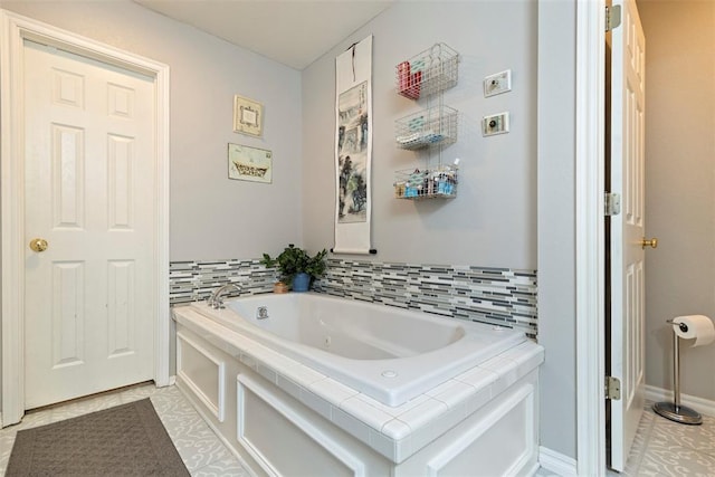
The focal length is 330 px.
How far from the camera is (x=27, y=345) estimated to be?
175 centimetres

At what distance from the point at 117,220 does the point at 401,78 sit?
188 cm

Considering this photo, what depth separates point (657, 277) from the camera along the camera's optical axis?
1903 millimetres

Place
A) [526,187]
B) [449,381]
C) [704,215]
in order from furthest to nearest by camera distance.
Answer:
[704,215]
[526,187]
[449,381]

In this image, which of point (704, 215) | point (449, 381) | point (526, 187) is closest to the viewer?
point (449, 381)

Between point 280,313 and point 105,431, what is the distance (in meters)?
1.10

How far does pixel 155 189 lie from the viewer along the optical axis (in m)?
2.12

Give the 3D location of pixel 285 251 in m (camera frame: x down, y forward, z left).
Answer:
(0.10, 2.54, 0.55)

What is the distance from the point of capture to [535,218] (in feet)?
4.72

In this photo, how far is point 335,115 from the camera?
8.19 feet

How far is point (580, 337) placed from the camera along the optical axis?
1234mm

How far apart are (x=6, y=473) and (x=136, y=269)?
107 centimetres

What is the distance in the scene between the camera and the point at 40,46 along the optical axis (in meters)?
1.79

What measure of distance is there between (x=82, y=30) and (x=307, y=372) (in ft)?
7.39

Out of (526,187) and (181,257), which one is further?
(181,257)

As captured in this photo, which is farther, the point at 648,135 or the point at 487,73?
the point at 648,135

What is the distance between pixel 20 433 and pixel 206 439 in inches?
35.1

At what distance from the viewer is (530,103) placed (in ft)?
4.77

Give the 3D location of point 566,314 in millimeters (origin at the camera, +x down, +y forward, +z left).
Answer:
(293, 1275, -807)

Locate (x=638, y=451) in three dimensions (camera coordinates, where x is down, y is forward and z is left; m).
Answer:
(0.91, 1.41, -1.20)

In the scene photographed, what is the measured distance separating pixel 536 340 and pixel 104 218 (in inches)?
94.1

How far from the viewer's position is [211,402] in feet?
5.29
